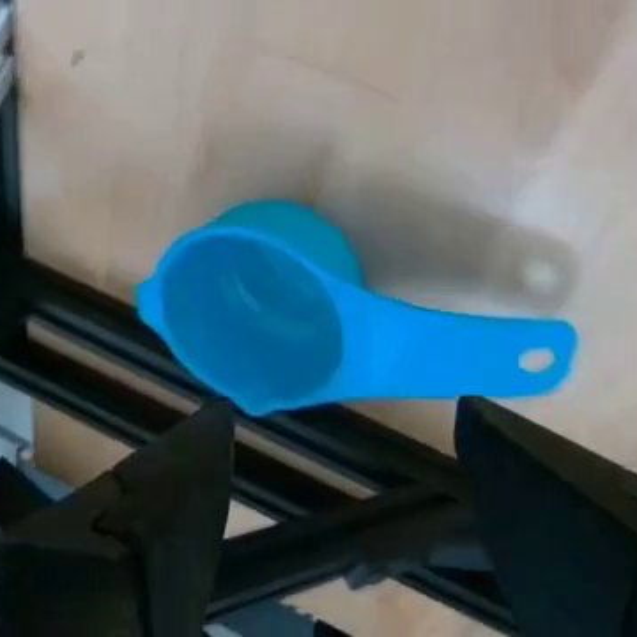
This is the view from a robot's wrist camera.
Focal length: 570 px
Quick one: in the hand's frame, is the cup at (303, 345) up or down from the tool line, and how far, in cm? It's 2.5 centimetres down.
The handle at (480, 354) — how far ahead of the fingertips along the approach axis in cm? Estimated 5.7 centimetres.
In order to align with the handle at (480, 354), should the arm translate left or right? I'm going with right.
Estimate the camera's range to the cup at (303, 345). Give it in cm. Estimated at 20.8 centimetres.
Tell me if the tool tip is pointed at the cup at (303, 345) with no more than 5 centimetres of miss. Yes
